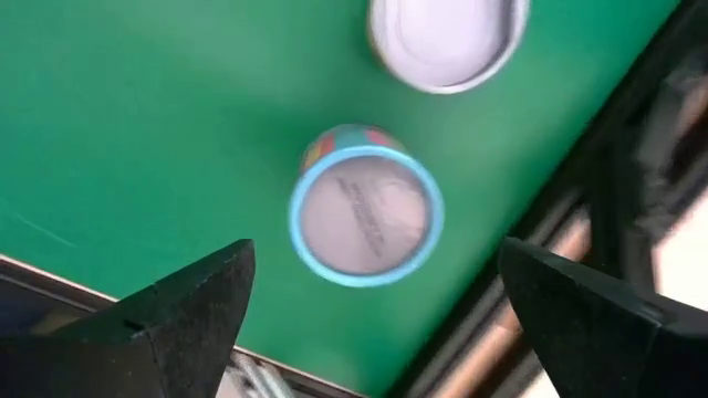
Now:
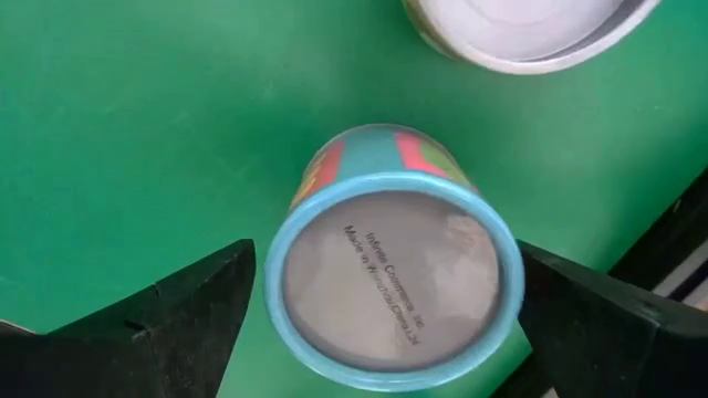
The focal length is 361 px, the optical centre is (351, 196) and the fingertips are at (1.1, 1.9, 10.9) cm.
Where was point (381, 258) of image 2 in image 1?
[358, 199]
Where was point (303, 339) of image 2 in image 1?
[311, 253]
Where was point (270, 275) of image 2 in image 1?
[291, 207]
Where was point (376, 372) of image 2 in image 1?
[355, 275]
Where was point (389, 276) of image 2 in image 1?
[363, 210]
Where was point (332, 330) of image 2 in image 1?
[328, 247]
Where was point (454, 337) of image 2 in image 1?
[404, 250]
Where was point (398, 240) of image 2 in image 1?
[368, 186]
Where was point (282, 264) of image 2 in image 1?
[298, 201]
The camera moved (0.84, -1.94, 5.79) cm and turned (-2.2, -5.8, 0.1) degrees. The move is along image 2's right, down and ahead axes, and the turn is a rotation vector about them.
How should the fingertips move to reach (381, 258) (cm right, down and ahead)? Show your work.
In image 1: (358, 199)
Lens distortion: small
With the camera's turn undone = (358, 199) rotated by (2.2, 5.8, -0.1) degrees = (395, 185)
Parallax in y = 185 - 258 = -73 px
Pixels from centre = 185 - 196 = -11 px
Depth = (focal length * move down - pixels from centre * move ahead) / parallax = (361 * (-1.94) - (-11) * 5.79) / (-73) = (-700.34 - (-63.69)) / (-73) = -636.65 / (-73) = 8.7 cm
Right of the camera = (x - centre x) * depth / focal length = (381 - 351) * 8.7 / 361 = 0.7 cm
Down from the camera = (y - centre y) * depth / focal length = (258 - 196) * 8.7 / 361 = 1.5 cm
Offset = (right, down, depth) - fingertips = (0.7, 1.5, 8.7) - (1.1, 1.9, 10.9) = (-0.4, -0.4, -2.2) cm
If I closed now, would that point be between the fingertips? maybe
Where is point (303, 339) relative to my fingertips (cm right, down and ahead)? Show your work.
In image 1: (311, 253)
Lens distortion: small
With the camera's turn undone = (311, 253) rotated by (2.2, 5.8, -0.1) degrees = (348, 239)
Parallax in y = 239 - 339 = -100 px
Pixels from centre = 239 - 196 = 43 px
Depth = (focal length * move down - pixels from centre * move ahead) / parallax = (361 * (-1.94) - 43 * 5.79) / (-100) = (-700.34 - 248.97) / (-100) = -949.31 / (-100) = 9.5 cm
Right of the camera = (x - centre x) * depth / focal length = (303 - 351) * 9.5 / 361 = -1.3 cm
Down from the camera = (y - centre y) * depth / focal length = (339 - 196) * 9.5 / 361 = 3.8 cm
Offset = (right, down, depth) - fingertips = (-1.3, 3.8, 9.5) - (1.1, 1.9, 10.9) = (-2.4, 1.9, -1.4) cm
If I closed now, would that point be between the fingertips? maybe
